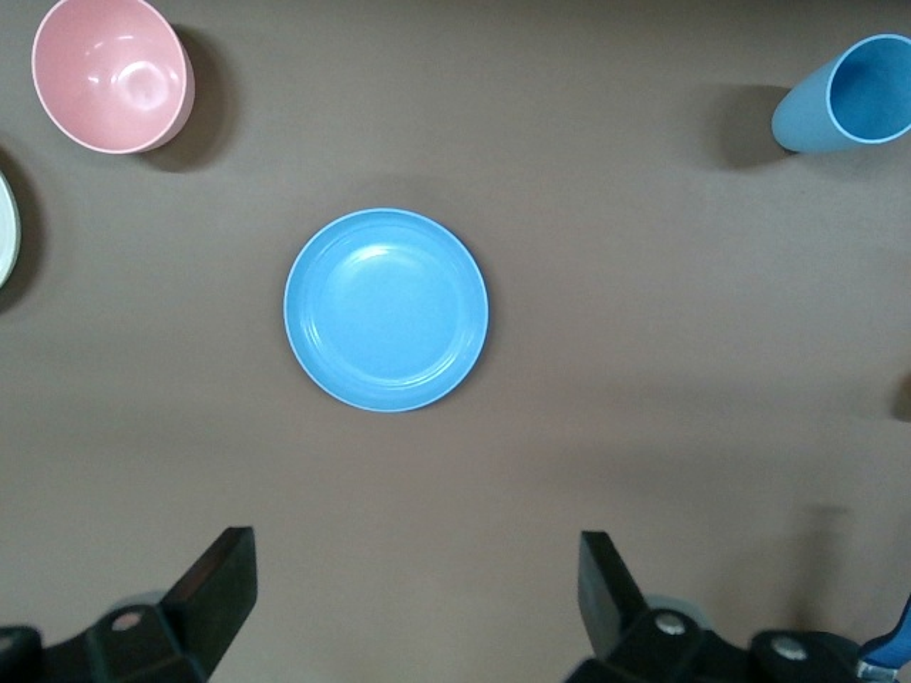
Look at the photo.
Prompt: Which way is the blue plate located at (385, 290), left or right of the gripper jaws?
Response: left

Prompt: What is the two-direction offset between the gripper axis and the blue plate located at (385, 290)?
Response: left: 60 millimeters, up: 67 millimeters

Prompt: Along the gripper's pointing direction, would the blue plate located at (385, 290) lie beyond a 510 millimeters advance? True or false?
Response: false

